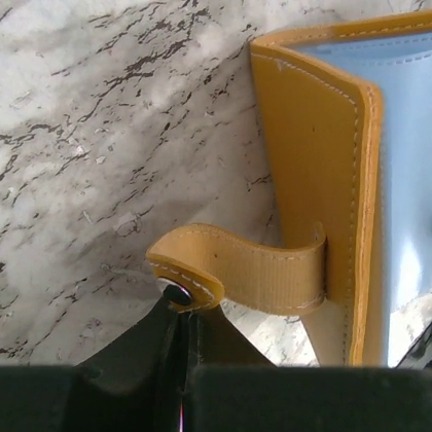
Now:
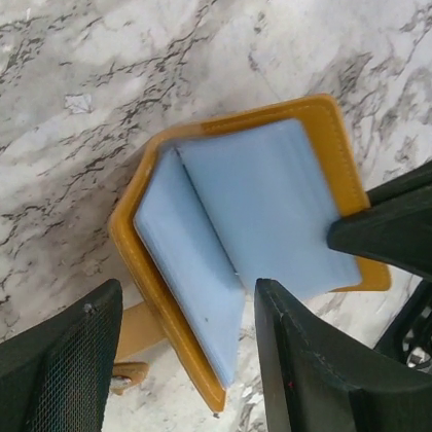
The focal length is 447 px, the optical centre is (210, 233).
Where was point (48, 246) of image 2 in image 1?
[66, 189]
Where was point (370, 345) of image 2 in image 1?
[426, 324]
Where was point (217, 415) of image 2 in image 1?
hidden
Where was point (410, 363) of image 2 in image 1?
out of view
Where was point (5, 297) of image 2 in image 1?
out of view
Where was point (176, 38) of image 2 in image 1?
out of view
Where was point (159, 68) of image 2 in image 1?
out of view
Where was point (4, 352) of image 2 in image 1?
on the gripper
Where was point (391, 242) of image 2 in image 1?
moved
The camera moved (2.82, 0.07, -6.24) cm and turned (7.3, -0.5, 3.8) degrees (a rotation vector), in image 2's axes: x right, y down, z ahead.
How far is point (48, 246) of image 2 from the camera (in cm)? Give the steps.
Same point in image 1: (66, 189)
Lens distortion: small
With the camera's turn undone = (66, 189) rotated by (-7.3, 0.5, -3.8) degrees = (70, 256)
Parallax in x = 70 - 48 = 22 px
Pixels from centre = 70 - 210 = -140 px
Depth = (focal length · move right - pixels from centre · move ahead) / parallax = (447 · 2.82 - (-140) · (-6.24)) / 22 = (1260.54 - 873.6) / 22 = 386.94 / 22 = 17.6 cm
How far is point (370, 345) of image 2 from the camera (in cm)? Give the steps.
Same point in image 1: (426, 324)
Lens distortion: small
With the camera's turn undone = (426, 324) rotated by (-7.3, 0.5, -3.8) degrees = (446, 370)
Parallax in x = 446 - 370 = 76 px
Pixels from centre = 446 - 210 = 236 px
Depth = (focal length · move right - pixels from centre · move ahead) / parallax = (447 · 2.82 - 236 · (-6.24)) / 76 = (1260.54 - (-1472.64)) / 76 = 2733.18 / 76 = 36.0 cm
